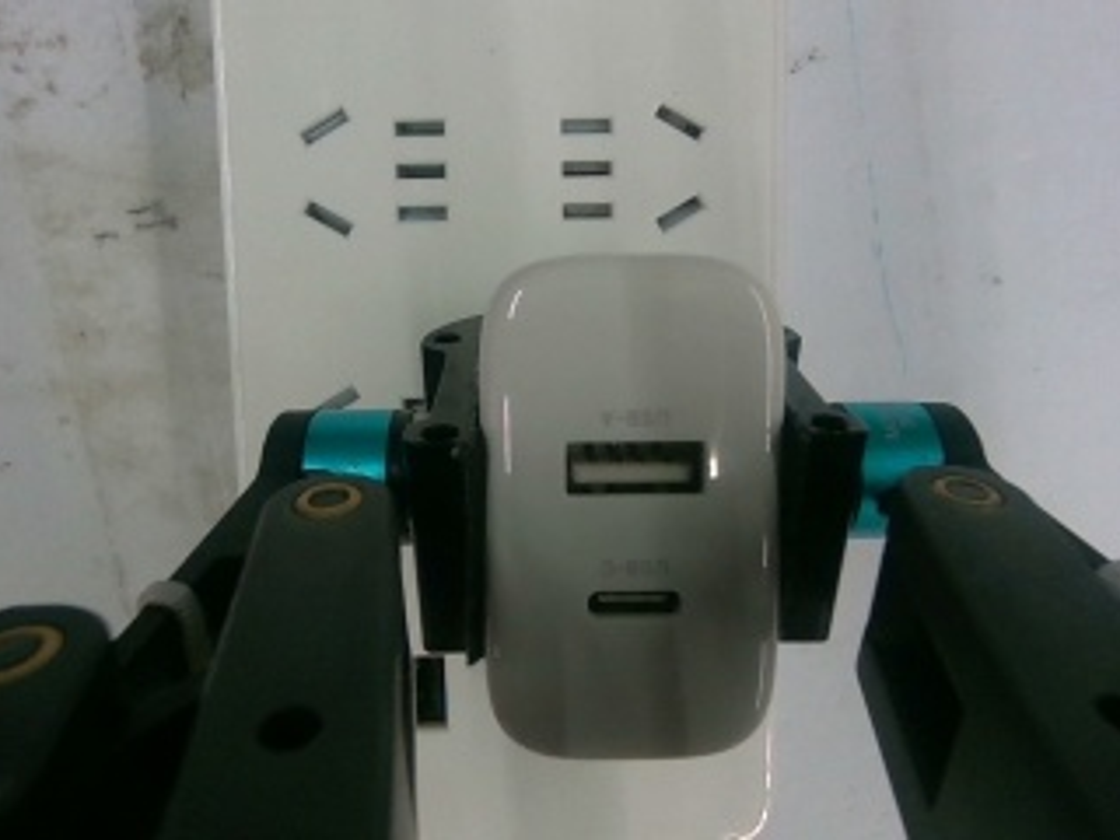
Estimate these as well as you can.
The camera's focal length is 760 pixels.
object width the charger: 1.3 in.
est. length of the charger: 2.4 in.
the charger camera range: 3.5 in.
